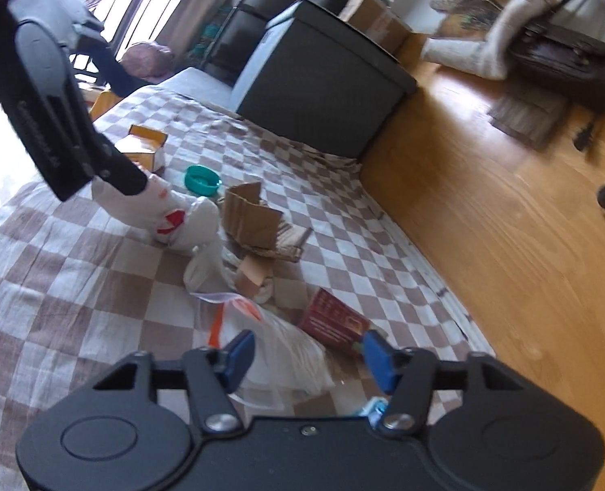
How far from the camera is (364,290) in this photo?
392 mm

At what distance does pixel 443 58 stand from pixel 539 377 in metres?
0.664

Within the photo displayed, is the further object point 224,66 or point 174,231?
point 224,66

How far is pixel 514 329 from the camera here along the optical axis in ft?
1.154

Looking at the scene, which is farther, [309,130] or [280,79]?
[309,130]

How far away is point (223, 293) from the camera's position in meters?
0.248

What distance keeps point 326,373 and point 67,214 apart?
10.46 inches

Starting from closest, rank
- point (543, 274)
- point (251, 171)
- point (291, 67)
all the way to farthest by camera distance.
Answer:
1. point (543, 274)
2. point (251, 171)
3. point (291, 67)

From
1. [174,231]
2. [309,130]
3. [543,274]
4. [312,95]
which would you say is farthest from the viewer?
[309,130]

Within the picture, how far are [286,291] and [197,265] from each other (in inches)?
3.87

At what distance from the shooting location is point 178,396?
160 mm

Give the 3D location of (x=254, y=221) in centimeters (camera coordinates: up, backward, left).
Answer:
(2.3, -28.7, 4.6)

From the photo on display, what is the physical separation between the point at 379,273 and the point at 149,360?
16.18 inches

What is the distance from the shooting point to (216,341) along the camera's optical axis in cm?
20.9

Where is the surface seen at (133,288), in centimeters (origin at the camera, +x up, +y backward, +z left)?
(-3.1, -20.4, 13.1)

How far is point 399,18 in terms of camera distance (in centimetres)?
76.8

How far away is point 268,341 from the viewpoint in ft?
0.618

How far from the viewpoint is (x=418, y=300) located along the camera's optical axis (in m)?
0.451

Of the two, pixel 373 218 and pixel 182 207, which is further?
pixel 373 218

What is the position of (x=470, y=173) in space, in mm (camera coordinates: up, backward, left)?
(143, -501, -318)

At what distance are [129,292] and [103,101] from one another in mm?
1553

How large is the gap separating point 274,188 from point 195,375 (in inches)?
17.67

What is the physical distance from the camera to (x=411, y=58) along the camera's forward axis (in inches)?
29.89
